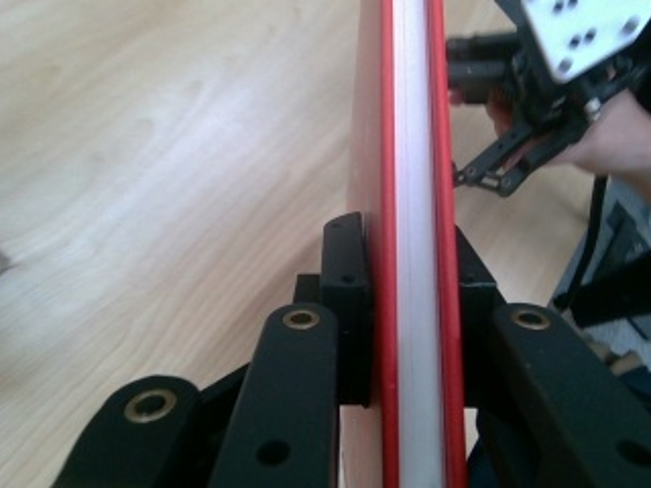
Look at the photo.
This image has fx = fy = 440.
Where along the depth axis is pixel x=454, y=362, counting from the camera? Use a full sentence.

The camera sees pixel x=454, y=362 at a depth of 70 millimeters.

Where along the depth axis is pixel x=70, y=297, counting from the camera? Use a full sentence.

The camera sees pixel x=70, y=297 at a depth of 273 millimeters.

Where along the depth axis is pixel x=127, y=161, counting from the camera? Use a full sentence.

The camera sees pixel x=127, y=161 at a depth of 303 millimeters.

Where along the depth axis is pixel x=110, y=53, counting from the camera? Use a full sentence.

The camera sees pixel x=110, y=53 at a depth of 315 millimeters.

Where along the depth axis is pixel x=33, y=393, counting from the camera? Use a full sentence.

The camera sees pixel x=33, y=393 at a depth of 256 millimeters.

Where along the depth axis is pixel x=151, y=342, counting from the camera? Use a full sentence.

The camera sees pixel x=151, y=342 at a depth of 283 millimeters.

